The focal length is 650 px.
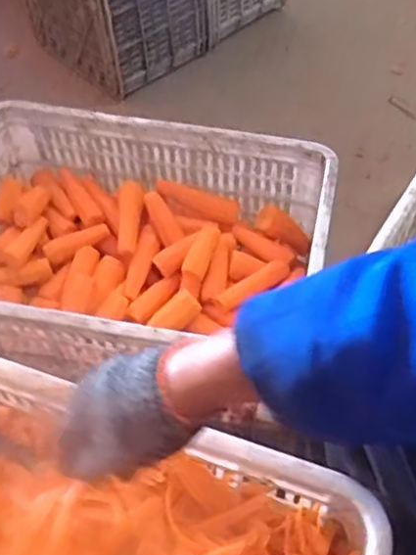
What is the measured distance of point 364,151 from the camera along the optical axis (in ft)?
4.365

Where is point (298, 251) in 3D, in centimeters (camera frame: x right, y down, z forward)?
(14.5, -4.3, 103.5)

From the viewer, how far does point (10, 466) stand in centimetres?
68.6

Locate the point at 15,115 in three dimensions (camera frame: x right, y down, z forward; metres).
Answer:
(-0.291, -0.245, 0.978)

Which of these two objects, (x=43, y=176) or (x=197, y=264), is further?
(x=43, y=176)

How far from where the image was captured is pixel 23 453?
689 millimetres

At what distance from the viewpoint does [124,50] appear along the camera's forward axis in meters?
1.369

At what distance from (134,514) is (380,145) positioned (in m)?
0.976

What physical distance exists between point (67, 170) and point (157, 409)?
0.718 metres

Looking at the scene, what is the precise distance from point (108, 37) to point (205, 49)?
0.942 feet

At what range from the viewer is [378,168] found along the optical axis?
1.311 meters

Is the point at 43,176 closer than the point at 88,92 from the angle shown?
Yes

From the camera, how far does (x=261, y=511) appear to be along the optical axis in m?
0.633

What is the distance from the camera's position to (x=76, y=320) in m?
0.742

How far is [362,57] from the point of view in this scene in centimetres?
157.5

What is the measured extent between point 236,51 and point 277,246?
2.641 ft

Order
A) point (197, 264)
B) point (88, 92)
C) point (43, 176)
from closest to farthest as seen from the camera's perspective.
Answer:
point (197, 264) < point (43, 176) < point (88, 92)

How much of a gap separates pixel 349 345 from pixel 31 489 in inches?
16.37

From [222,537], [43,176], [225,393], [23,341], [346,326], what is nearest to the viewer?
[346,326]

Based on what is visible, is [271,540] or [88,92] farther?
[88,92]

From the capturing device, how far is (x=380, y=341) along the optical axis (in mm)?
364

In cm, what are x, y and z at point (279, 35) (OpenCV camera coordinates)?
(18.7, -63.5, 163.6)

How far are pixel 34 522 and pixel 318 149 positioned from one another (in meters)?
0.575
